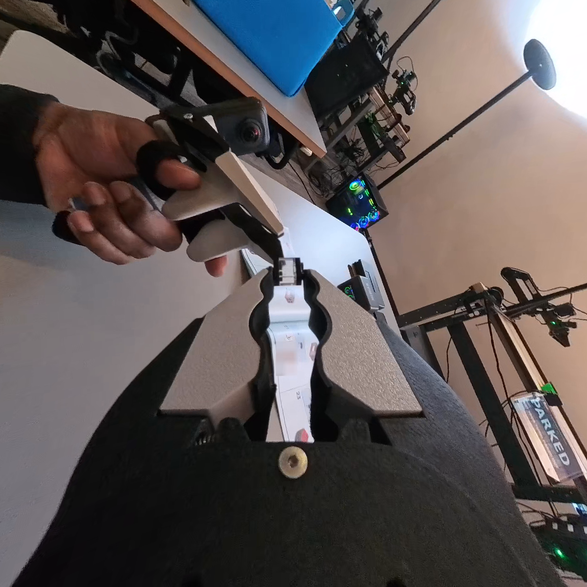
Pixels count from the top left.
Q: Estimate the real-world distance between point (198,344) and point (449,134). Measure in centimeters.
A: 317.1 centimeters.
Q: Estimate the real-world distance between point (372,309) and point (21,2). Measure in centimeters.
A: 213.3 centimeters.
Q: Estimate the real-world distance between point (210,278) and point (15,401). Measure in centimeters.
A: 19.3 centimeters.
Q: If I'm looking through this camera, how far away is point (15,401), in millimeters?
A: 166 millimeters.
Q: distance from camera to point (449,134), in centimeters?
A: 238.1 centimeters.
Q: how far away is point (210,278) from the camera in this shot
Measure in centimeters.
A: 31.5 centimeters.
